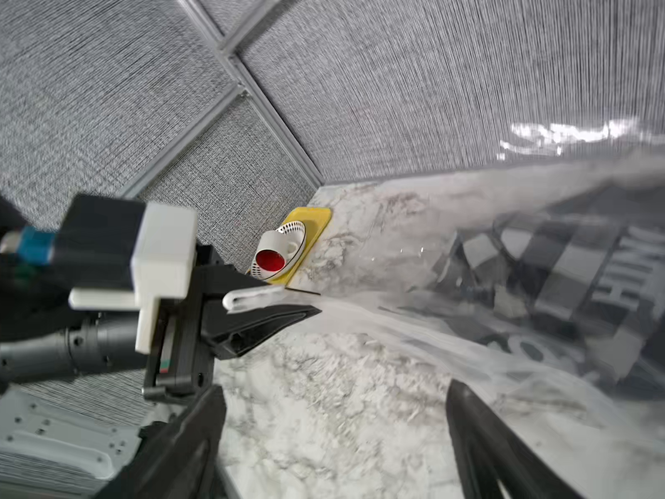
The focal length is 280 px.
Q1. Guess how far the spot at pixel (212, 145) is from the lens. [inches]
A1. Approx. 33.8 in

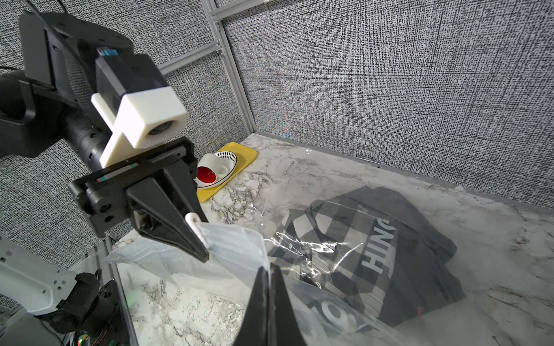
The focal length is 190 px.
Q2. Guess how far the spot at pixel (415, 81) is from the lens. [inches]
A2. Approx. 18.0 in

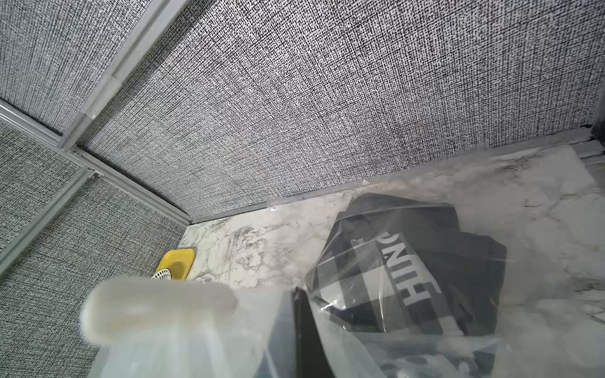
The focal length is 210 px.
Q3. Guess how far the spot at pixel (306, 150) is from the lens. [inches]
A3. Approx. 20.9 in

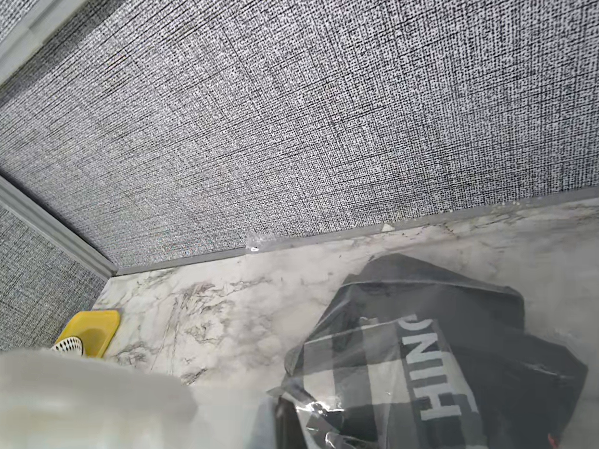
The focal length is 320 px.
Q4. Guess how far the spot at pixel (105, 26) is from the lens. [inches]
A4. Approx. 17.7 in

